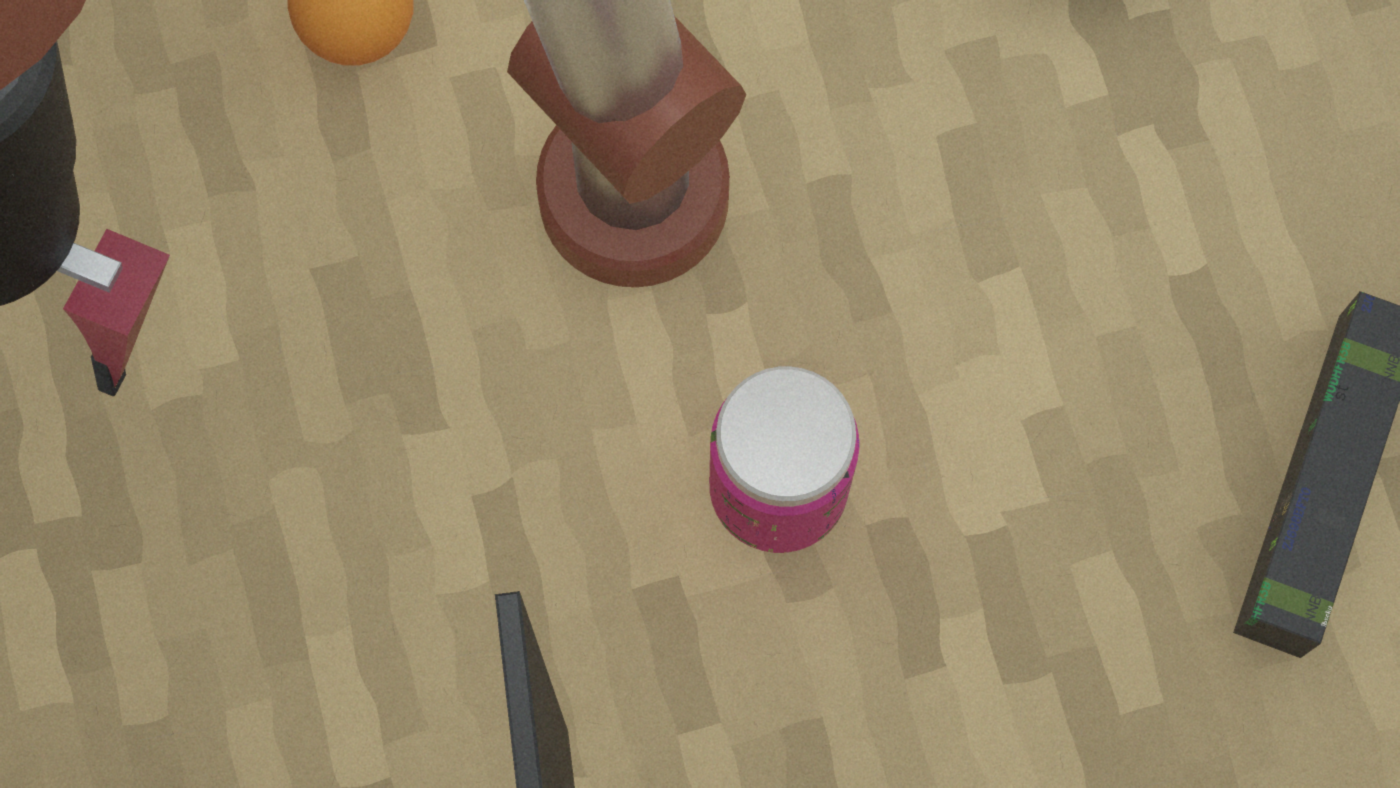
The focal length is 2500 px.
> How much distance lies between the jar seen at column 782, row 459 and the box seen at column 1327, row 481, point to point, in m? Digits only.
0.28
> how far away is the spot at pixel column 1200, row 697 from the camera in this shot
I need it in m. Digits only.
1.25
> If I'm looking through this camera, how far away is the jar seen at column 782, row 459, in m? Digits only.
1.16
> Checking: how far is the box seen at column 1327, row 481 from my camera right now, in m? Digits only.
1.23
> Where along the depth axis is the spot at pixel column 729, row 500, counting from the camera, in m? Digits only.
1.20
> How far from the spot at pixel column 814, row 525 is the spot at pixel column 1200, row 697, in m? Digits only.
0.22
> Less than 0.5 metres from the camera: is that where the spot at pixel column 164, row 379 is? Reply YES or NO.
NO
> From the spot at pixel column 1326, row 597, how far is the spot at pixel column 164, row 379, in m? Digits only.
0.60
